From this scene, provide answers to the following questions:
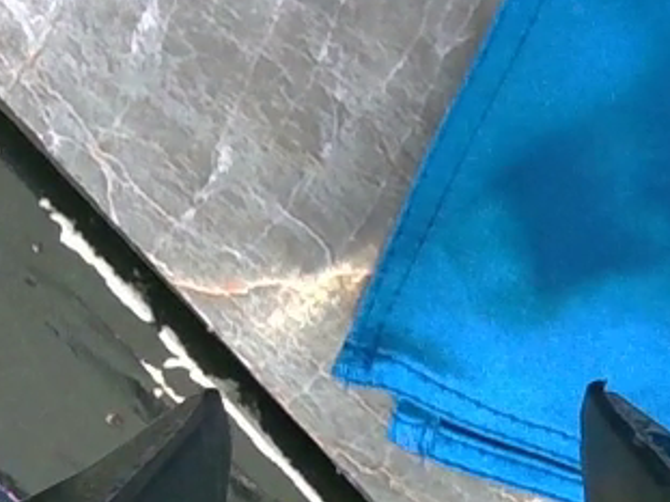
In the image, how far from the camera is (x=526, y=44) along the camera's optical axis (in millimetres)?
151

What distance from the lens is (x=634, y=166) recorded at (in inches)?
6.15

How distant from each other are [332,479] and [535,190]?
0.078 metres

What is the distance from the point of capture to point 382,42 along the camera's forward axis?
6.17 inches

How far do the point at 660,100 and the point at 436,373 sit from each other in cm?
6.5

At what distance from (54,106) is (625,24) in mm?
100

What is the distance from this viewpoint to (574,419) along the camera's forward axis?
17.7 cm

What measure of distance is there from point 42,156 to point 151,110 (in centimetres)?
2.4

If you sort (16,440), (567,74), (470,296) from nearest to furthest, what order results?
(567,74)
(470,296)
(16,440)

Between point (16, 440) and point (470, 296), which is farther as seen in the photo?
point (16, 440)

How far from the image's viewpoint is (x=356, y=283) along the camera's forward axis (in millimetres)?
176

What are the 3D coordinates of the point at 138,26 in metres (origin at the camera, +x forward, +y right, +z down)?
(0.163, -0.033, -0.038)

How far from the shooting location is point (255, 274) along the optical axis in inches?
7.06

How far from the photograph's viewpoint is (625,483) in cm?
11.5

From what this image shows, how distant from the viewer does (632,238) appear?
0.162 meters

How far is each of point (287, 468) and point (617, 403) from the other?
0.287 ft

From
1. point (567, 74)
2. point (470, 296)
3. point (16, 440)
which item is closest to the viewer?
point (567, 74)

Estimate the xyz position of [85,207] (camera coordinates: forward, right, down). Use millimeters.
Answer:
(182, -47, -8)

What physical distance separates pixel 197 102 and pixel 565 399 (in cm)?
8.8

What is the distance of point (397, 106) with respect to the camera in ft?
0.528

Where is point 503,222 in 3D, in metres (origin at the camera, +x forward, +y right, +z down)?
(0.165, 0.030, -0.005)

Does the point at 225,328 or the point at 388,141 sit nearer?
the point at 388,141
